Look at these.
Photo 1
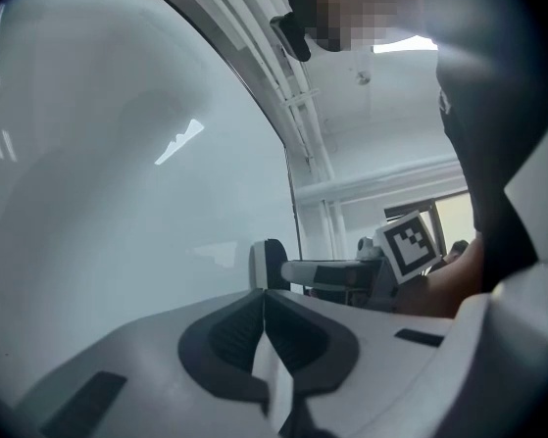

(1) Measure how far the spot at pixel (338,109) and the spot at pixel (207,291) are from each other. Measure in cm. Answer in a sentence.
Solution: I get 281 centimeters.
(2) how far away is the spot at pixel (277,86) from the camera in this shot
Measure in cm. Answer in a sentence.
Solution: That's 113 centimeters.
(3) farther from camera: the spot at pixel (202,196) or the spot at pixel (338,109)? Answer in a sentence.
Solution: I'd go with the spot at pixel (338,109).
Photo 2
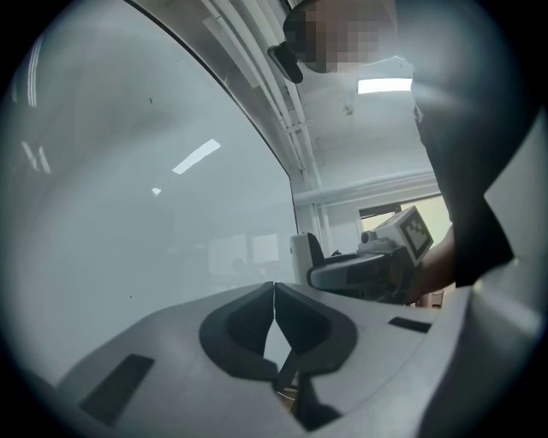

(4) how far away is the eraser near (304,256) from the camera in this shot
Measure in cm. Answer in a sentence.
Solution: It's roughly 15 centimeters from the lens.
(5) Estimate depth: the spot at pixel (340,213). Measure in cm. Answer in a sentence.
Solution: I'd estimate 228 centimeters.
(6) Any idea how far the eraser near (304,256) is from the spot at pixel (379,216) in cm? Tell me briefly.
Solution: approx 284 centimeters
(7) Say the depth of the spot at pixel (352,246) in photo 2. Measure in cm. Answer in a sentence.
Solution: I'd estimate 210 centimeters.
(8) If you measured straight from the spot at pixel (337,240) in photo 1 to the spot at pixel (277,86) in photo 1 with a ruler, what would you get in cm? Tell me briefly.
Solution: Around 192 centimeters.
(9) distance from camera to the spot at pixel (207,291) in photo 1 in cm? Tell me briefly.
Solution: 15 centimeters, roughly.
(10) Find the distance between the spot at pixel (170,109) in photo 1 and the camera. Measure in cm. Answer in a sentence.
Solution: The camera is 13 centimeters from the spot at pixel (170,109) in photo 1.
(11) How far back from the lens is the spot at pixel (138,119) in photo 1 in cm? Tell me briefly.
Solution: Estimated at 9 centimeters.
